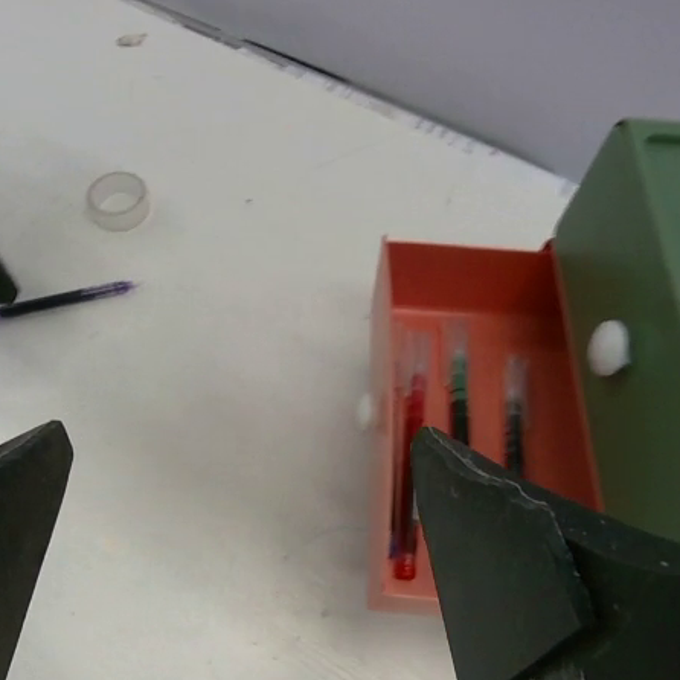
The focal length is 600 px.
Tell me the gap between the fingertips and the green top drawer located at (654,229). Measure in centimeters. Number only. 17.5
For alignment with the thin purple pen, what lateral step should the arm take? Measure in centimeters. left: 11.2
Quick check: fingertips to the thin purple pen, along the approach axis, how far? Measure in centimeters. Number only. 26.6
